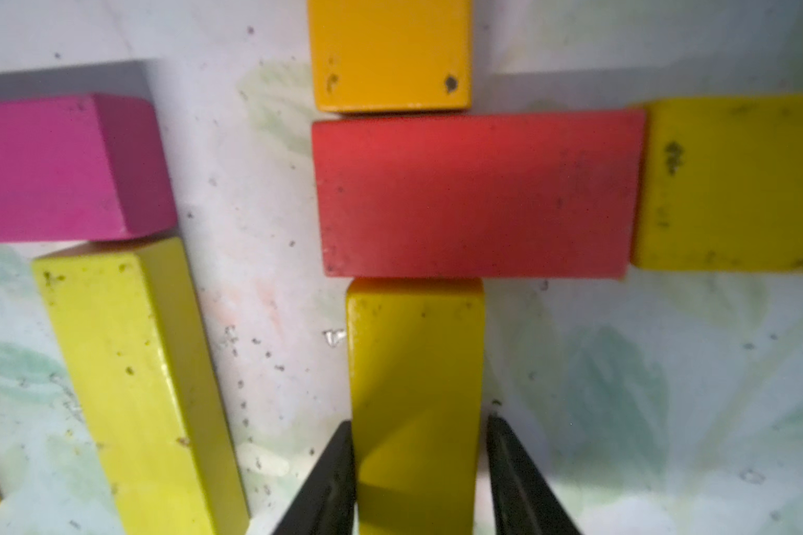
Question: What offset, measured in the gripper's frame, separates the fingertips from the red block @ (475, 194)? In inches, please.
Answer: 0.3 in right, 2.5 in up and 0.0 in back, relative to the hand.

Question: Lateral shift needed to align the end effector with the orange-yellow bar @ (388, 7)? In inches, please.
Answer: I'd say 0.3 in left.

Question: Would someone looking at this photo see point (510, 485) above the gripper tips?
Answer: No.

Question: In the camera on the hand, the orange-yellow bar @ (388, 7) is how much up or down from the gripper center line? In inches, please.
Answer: Roughly 3.6 in up.

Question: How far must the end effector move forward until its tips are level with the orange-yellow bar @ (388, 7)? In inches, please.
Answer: Still 0.3 in.

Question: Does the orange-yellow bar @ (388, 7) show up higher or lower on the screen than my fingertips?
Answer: The orange-yellow bar @ (388, 7) is higher in the photo.

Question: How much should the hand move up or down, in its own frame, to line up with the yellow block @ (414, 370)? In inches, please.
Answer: That's 1.1 in up, gripper frame.

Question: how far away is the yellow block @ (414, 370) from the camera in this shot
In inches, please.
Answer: The depth is 2.9 in.

